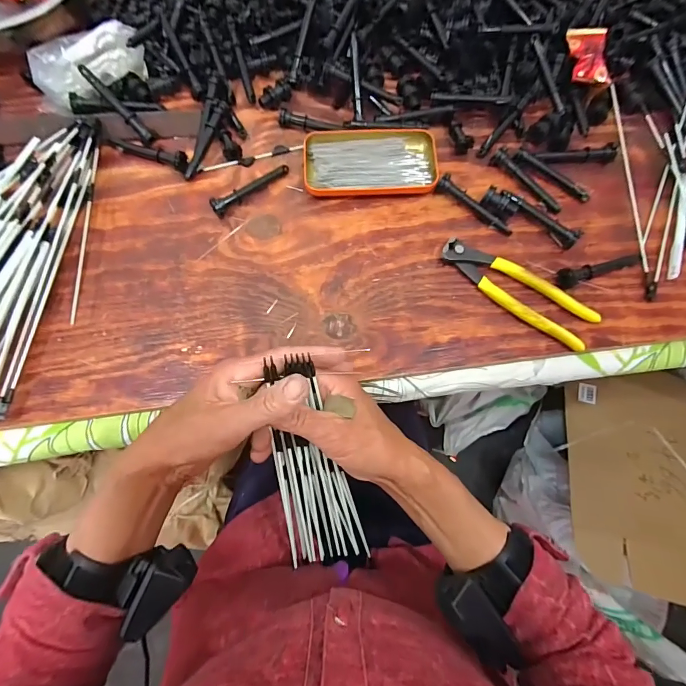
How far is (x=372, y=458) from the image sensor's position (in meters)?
0.293

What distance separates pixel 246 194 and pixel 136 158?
0.144 metres

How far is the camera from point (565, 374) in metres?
0.411

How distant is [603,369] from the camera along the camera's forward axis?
16.35 inches

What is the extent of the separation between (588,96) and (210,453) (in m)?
0.585

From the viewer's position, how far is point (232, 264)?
413 millimetres

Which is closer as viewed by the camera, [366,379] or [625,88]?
[366,379]

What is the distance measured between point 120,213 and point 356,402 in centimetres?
34.1

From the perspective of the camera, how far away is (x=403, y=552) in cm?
47.0

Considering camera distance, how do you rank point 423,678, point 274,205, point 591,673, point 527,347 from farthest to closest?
1. point 274,205
2. point 527,347
3. point 591,673
4. point 423,678

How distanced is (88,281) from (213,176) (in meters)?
0.174

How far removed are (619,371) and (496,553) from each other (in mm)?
244

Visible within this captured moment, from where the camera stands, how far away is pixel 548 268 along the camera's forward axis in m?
0.421

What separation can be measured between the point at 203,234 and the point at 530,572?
43.4cm

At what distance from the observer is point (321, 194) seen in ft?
1.416

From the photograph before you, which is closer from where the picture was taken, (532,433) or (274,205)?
(274,205)

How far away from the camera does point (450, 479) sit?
313mm

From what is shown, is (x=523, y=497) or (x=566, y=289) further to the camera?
(x=523, y=497)

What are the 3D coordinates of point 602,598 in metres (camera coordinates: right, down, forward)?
(0.540, 0.532, 0.818)

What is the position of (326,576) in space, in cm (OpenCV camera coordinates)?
(-1.8, 25.3, 42.5)

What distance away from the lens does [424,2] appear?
1.600 feet

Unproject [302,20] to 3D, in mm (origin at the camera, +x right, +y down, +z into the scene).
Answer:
(-48, -382, 466)

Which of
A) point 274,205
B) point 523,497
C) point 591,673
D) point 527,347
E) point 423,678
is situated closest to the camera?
point 423,678
